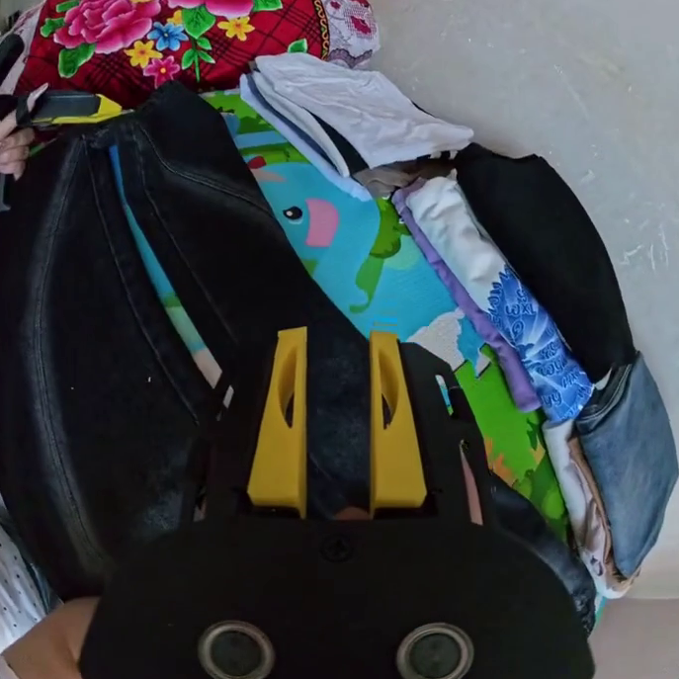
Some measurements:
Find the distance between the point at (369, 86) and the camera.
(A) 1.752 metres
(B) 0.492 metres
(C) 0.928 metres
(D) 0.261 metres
(B)
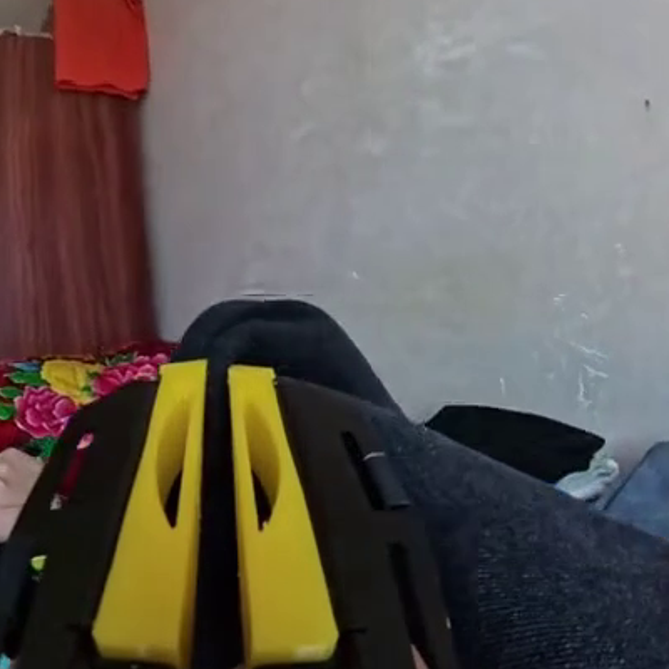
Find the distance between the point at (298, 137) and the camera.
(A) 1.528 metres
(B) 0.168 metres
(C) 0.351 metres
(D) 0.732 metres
(A)
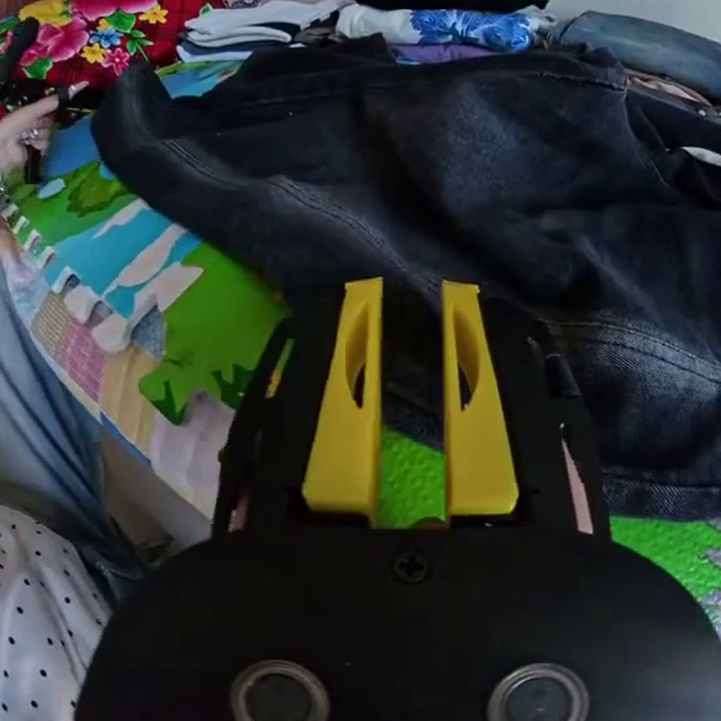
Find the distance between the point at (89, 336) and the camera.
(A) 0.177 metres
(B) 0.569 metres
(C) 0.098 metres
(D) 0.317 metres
(D)
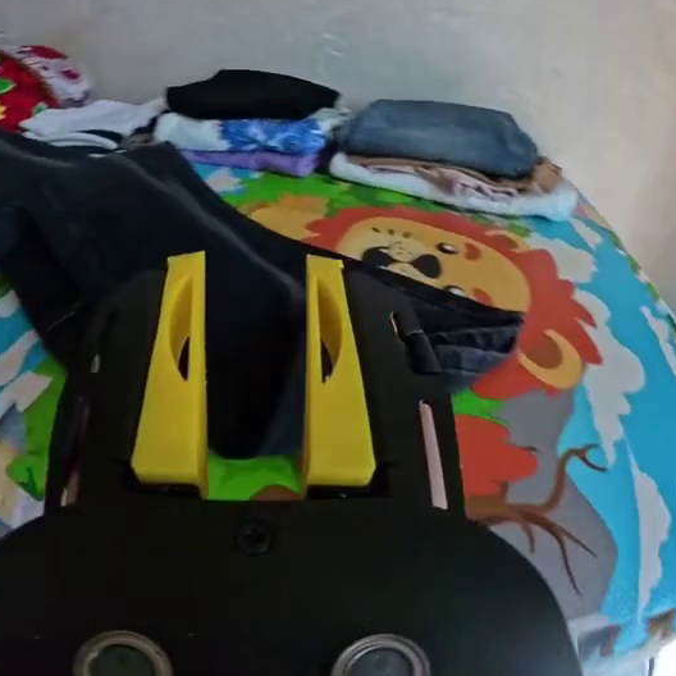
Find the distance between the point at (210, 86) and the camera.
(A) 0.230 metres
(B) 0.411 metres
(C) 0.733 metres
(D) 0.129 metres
(C)
